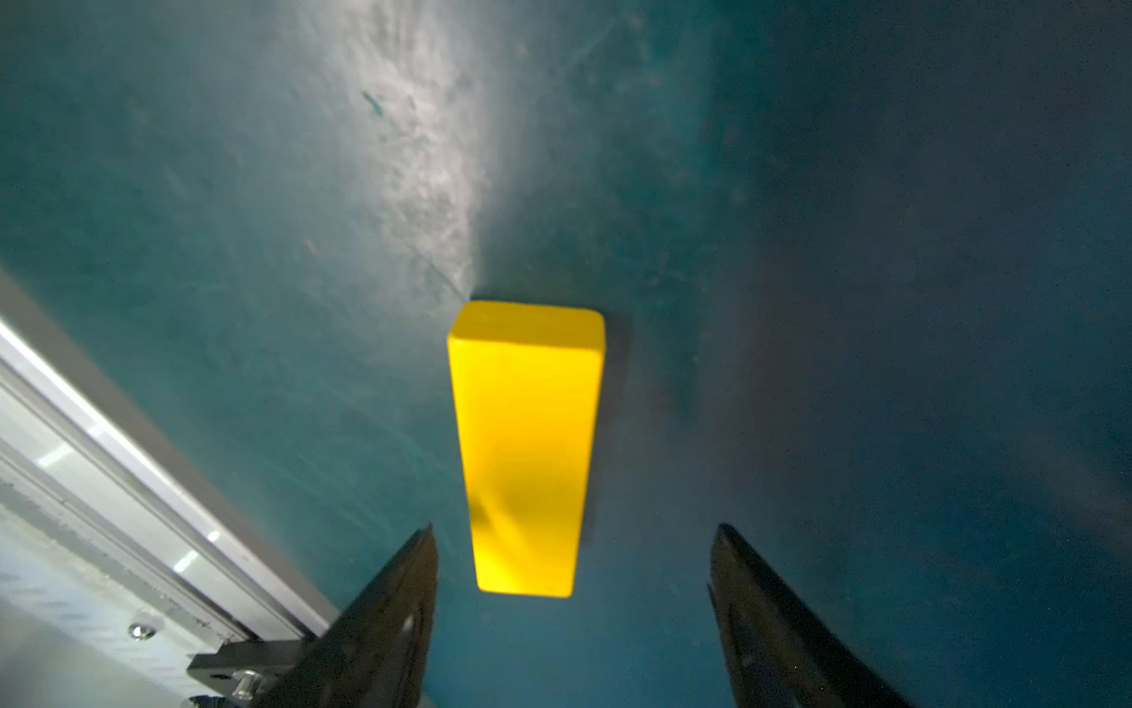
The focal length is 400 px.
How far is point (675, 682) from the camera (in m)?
0.185
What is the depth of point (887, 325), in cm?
8.4
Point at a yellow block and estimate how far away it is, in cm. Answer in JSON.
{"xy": [525, 352], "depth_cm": 7.3}
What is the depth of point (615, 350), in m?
0.091
